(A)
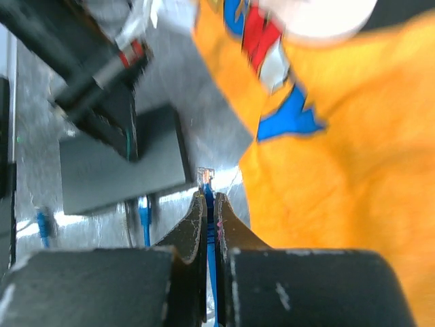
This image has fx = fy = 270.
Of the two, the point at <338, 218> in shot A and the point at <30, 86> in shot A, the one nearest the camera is the point at <338, 218> in shot A.
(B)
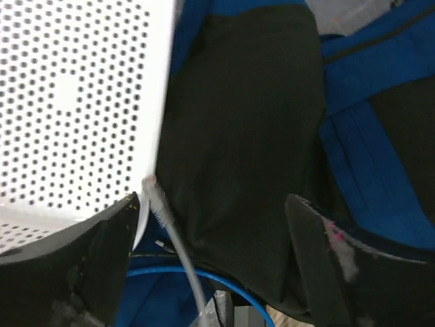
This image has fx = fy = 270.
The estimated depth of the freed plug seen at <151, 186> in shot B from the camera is 23.7 centimeters.
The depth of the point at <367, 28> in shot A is 16.2 centimeters.
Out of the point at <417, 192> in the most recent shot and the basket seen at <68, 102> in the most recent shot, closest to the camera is the point at <417, 192> in the most recent shot.
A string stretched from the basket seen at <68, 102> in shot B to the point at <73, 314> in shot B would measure 28.3 centimeters.
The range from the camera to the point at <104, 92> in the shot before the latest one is 23.6 centimeters.
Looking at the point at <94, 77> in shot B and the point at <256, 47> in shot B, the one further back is the point at <94, 77> in shot B.
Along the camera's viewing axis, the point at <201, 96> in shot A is 33.5 centimeters out.
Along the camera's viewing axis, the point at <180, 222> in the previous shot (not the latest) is 10.1 centimeters out.
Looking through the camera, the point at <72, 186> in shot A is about 32.1 centimeters away.
